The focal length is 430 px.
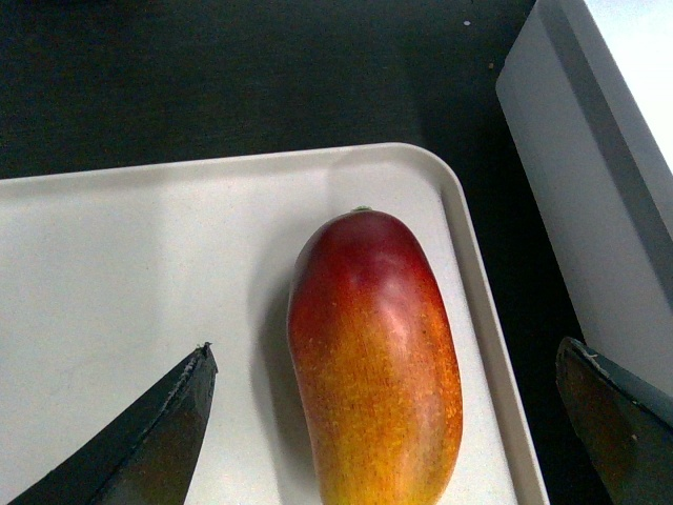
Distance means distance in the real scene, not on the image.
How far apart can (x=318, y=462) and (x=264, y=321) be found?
7.4cm

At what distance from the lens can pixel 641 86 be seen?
14.4 centimetres

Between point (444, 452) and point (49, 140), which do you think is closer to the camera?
point (444, 452)

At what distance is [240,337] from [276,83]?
15.5 centimetres

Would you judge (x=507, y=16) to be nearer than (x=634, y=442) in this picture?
No

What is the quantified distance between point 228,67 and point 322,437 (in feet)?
0.73

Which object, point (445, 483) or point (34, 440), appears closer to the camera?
point (445, 483)

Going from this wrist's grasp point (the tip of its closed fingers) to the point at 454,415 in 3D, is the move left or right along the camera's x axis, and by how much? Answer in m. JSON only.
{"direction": "right", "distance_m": 0.026}

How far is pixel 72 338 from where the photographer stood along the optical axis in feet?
0.62

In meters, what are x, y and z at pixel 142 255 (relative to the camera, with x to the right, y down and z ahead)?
(-0.100, -0.004, 0.206)

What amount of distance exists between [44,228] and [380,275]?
6.95 inches

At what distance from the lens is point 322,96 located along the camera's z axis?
9.92 inches

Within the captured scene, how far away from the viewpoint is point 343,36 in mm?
274

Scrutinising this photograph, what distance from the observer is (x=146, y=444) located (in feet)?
0.24

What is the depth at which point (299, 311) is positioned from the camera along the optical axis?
14.9 cm

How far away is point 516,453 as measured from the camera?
172 mm

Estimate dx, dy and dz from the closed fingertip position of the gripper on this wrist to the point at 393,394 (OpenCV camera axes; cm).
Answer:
(0.5, 1.7, 2.9)

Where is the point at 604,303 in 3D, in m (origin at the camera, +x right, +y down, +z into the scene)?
(0.104, 0.017, 0.172)

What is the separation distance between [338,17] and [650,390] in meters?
0.28

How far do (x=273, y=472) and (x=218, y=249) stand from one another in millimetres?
104

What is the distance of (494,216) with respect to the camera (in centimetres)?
22.0

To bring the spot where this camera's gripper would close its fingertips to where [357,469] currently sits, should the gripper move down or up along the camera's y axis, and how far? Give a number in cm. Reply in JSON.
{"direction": "down", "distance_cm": 4.1}

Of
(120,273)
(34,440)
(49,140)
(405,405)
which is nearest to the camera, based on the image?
(405,405)

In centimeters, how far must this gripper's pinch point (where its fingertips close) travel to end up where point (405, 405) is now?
3.6

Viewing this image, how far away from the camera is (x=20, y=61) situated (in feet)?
0.83

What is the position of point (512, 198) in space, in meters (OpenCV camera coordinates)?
(0.088, -0.034, 0.225)

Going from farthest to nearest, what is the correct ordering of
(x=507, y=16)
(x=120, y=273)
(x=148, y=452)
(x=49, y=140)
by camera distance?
(x=507, y=16) → (x=49, y=140) → (x=120, y=273) → (x=148, y=452)
